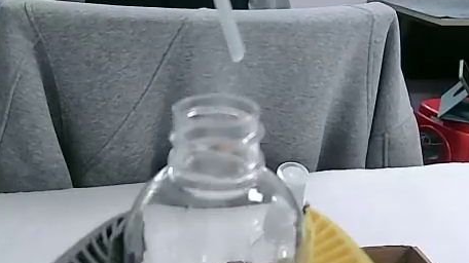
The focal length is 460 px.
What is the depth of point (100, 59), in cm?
50.1
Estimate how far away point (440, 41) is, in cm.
190.8
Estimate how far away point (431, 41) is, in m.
1.917
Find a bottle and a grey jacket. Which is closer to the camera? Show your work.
Bottle: at (213, 232), depth ≈ 10.3 cm
Grey jacket: at (83, 80), depth ≈ 51.2 cm
Comparison: 10.3 < 51.2
Closer: bottle
